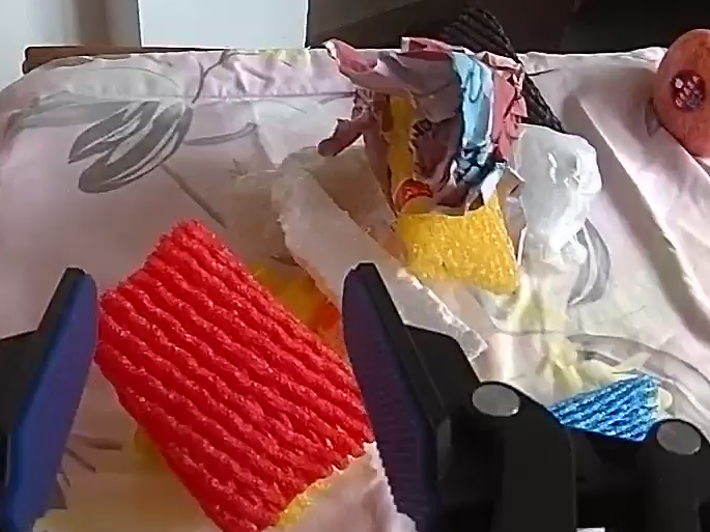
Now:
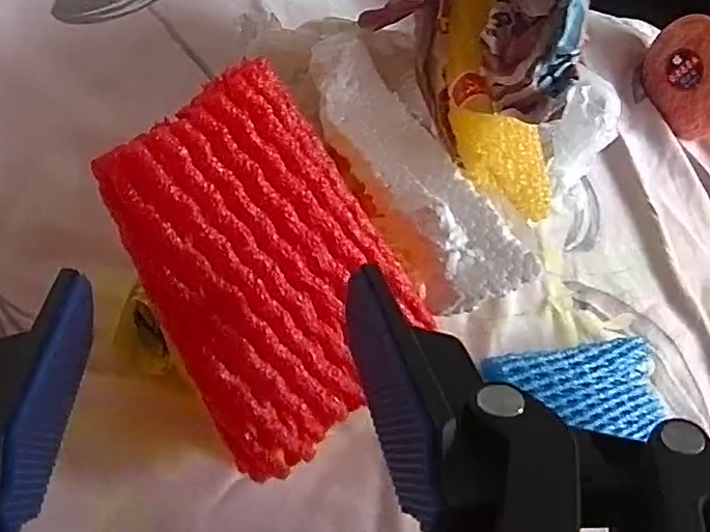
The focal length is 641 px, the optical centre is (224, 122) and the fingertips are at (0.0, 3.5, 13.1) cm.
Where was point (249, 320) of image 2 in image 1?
[200, 420]
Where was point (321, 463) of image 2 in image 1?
[310, 530]
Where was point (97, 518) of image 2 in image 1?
out of view
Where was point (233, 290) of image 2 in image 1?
[183, 399]
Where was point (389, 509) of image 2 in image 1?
out of view
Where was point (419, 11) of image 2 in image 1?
[366, 131]
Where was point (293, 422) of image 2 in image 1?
[255, 495]
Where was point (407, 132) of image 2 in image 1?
[357, 244]
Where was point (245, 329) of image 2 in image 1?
[198, 427]
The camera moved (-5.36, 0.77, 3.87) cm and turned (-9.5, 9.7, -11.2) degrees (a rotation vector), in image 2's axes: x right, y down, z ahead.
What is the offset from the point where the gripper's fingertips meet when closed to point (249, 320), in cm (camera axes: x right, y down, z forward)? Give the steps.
In image 1: (200, 420)
Lens distortion: large, but it has little effect on this depth
Without the rotation = (200, 420) rotated by (9.5, -9.7, 11.2) degrees = (49, 285)
Disparity in x = 49 - 249 = -200 px
Pixels from centre = 49 - 224 = -175 px
Depth = (focal length * move right - pixels from centre * move ahead) / disparity = (641 * (-5.36) - (-175) * 3.87) / (-200) = (-3435.76 - (-677.25)) / (-200) = -2758.51 / (-200) = 13.8 cm
Right of the camera ≈ 0.6 cm
Down from the camera ≈ 4.4 cm
From the fingertips = (right, down, depth) - fingertips = (0.6, 4.4, 13.8) - (0.0, 3.5, 13.1) = (0.6, 0.9, 0.7) cm
Between the fingers? maybe
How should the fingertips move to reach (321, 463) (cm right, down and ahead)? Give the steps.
In image 1: (310, 530)
Lens distortion: large, but it has little effect on this depth
Without the rotation = (310, 530) rotated by (9.5, -9.7, 11.2) degrees = (135, 393)
Disparity in x = 135 - 321 = -186 px
Pixels from centre = 135 - 224 = -89 px
Depth = (focal length * move right - pixels from centre * move ahead) / disparity = (641 * (-5.36) - (-89) * 3.87) / (-186) = (-3435.76 - (-344.43)) / (-186) = -3091.33 / (-186) = 16.6 cm
Right of the camera ≈ 2.9 cm
Down from the camera ≈ 9.9 cm
From the fingertips = (right, down, depth) - fingertips = (2.9, 9.9, 16.6) - (0.0, 3.5, 13.1) = (2.9, 6.4, 3.5) cm
Between the fingers? no
